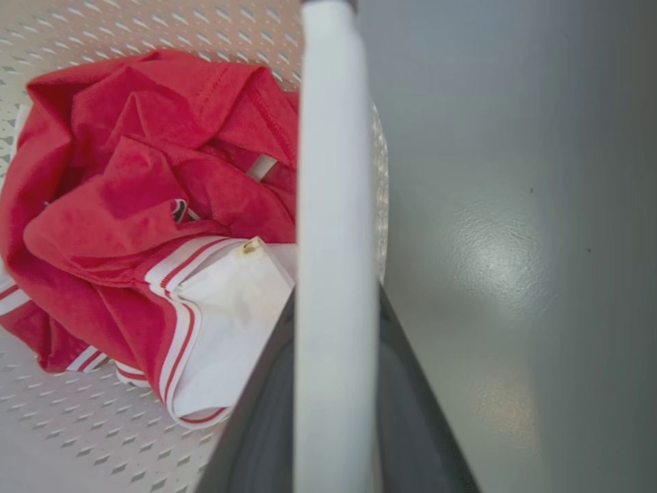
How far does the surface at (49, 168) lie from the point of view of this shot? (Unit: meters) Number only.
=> 0.156
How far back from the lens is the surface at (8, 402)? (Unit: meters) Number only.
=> 0.173
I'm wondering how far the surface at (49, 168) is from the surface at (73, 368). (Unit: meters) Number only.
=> 0.131
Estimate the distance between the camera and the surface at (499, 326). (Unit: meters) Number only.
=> 0.185
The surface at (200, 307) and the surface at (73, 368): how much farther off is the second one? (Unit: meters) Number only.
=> 0.054
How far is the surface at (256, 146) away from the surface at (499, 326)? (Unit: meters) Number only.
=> 0.160
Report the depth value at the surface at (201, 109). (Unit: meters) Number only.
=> 0.153
